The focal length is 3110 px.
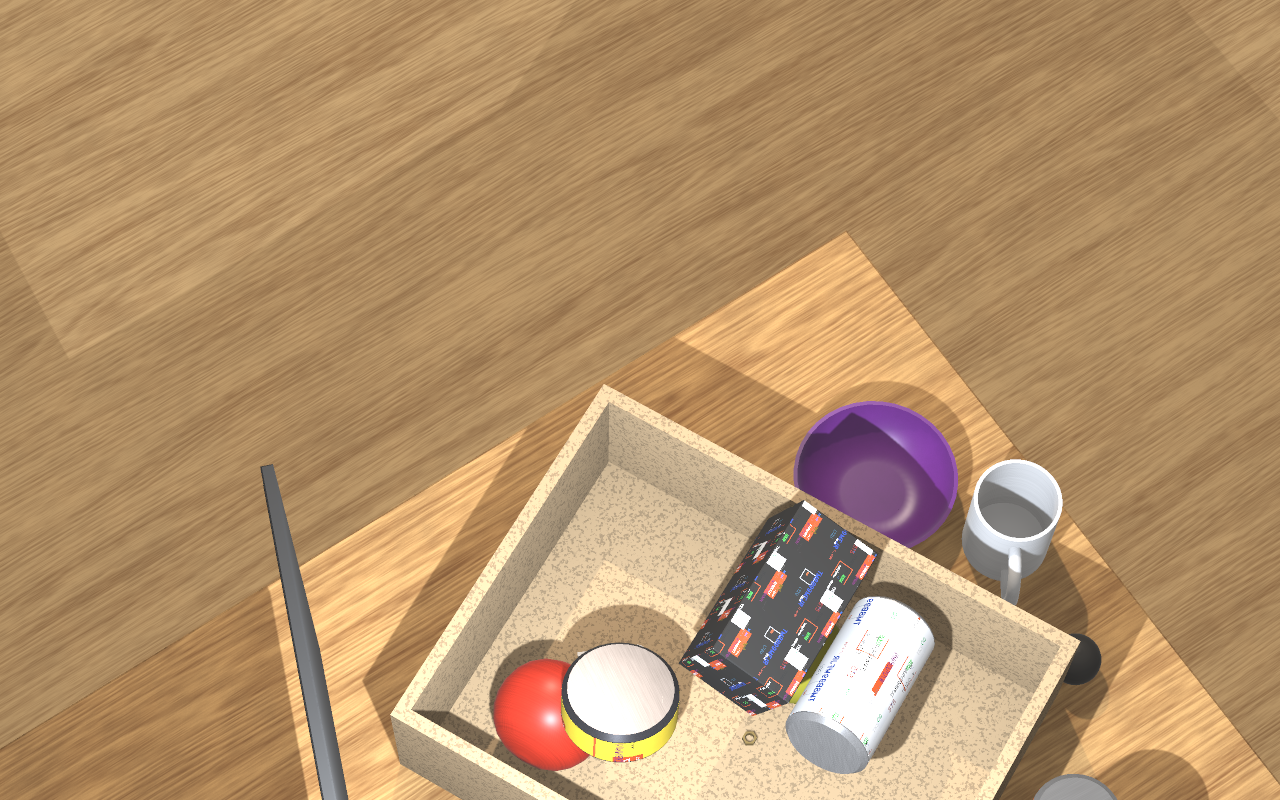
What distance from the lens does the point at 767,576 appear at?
220.7 cm

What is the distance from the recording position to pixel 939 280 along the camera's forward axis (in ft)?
11.465

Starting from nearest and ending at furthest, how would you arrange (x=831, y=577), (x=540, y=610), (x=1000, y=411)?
(x=831, y=577) → (x=540, y=610) → (x=1000, y=411)

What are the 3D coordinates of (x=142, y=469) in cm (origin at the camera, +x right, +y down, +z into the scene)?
(-54.3, 7.6, 339.2)

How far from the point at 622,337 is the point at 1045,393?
473mm

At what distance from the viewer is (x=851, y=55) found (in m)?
3.610

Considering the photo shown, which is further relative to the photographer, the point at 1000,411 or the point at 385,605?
the point at 1000,411

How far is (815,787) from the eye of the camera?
2.320m

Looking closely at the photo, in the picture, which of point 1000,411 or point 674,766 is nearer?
point 674,766

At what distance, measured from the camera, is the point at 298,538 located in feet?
11.028

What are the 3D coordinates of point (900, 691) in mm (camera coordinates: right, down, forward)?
(188, 211, 2246)

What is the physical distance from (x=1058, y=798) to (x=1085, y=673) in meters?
0.159

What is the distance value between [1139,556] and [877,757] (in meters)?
1.101

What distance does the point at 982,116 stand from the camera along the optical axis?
3579 millimetres

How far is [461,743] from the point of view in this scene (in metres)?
2.209

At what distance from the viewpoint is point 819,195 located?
353.6cm

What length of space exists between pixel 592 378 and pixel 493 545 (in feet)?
3.459
